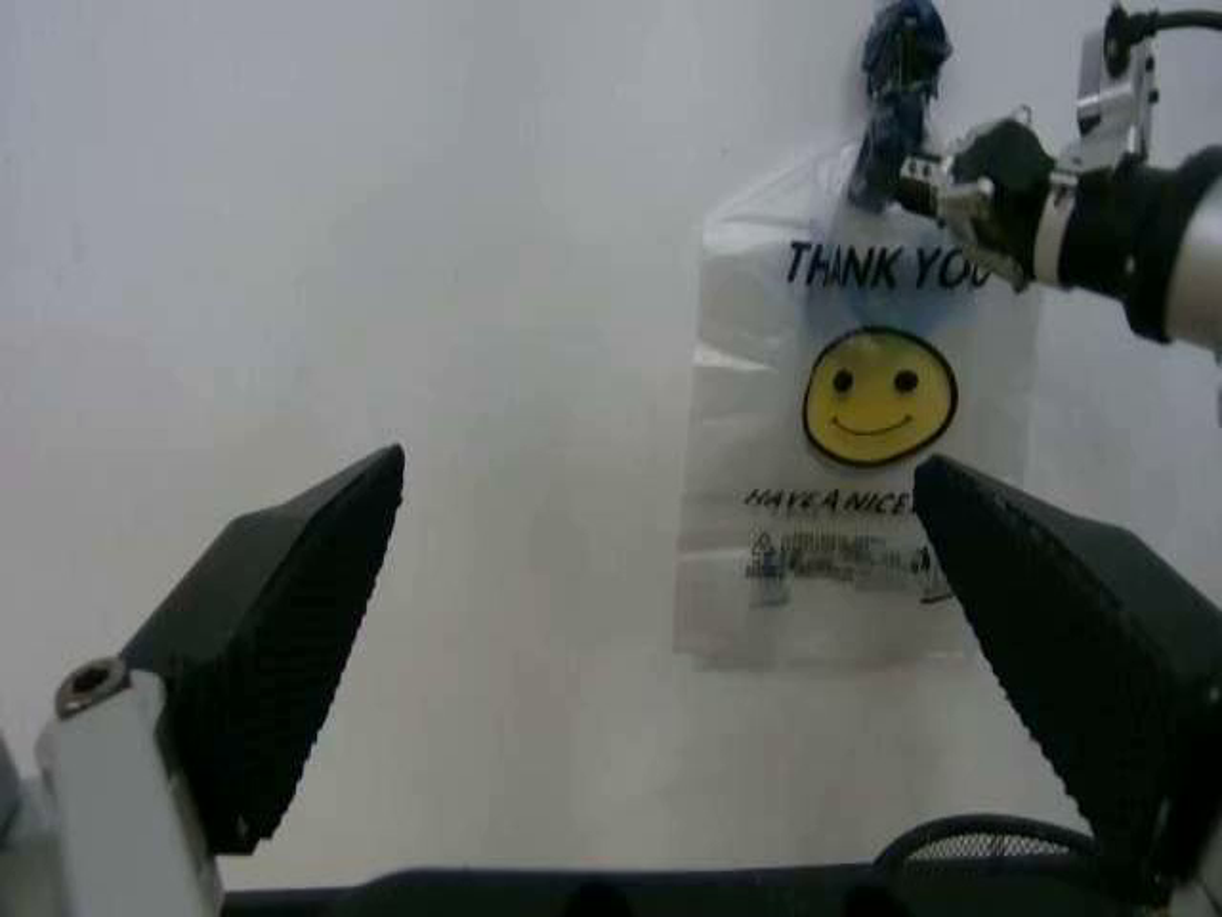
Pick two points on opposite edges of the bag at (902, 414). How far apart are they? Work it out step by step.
Actual size: about 28.4 cm
Endpoints: (694, 397), (1025, 424)
Size in pixels = sqrt((1025 - 694)^2 + (424 - 397)^2) = 332 px
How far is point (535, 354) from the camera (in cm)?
48.9
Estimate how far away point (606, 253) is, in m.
0.48
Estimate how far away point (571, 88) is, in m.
0.45
